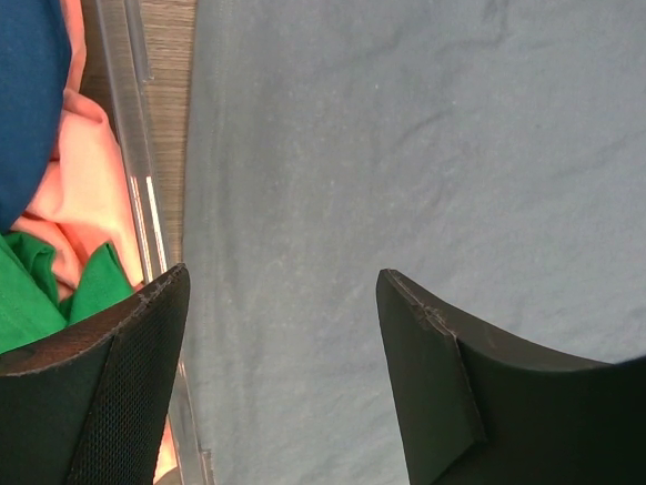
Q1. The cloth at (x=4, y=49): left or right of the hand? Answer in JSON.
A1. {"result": "left"}

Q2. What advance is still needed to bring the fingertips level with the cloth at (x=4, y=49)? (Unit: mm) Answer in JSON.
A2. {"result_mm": 109}

